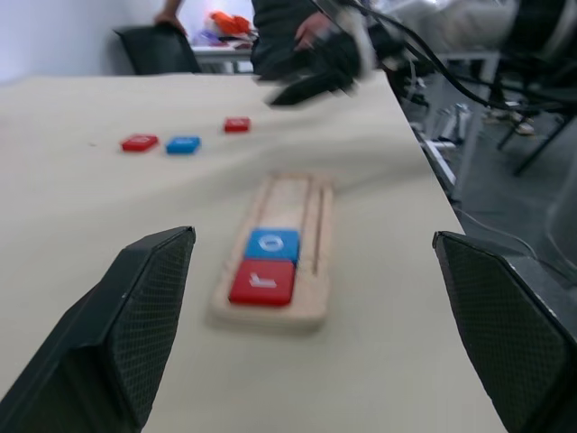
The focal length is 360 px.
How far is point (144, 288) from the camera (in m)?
0.068
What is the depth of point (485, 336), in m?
0.076
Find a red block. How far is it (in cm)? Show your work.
Location: (263, 283)
Edges: (234, 282), (293, 284)
Apparent size = √((293 − 234)² + (284 − 282)²) = 59 px
Actual size ≈ 3.1 cm
Depth = focal length × actual size / apparent size = 360 × 3.1 / 59 = 18.9 cm
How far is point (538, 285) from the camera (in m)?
0.065
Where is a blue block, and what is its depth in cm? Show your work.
Location: (269, 244)
Edges: (248, 241), (299, 247)
Apparent size = √((299 − 248)² + (247 − 241)²) = 51 px
Actual size ≈ 3.0 cm
Depth = focal length × actual size / apparent size = 360 × 3.0 / 51 = 21.2 cm
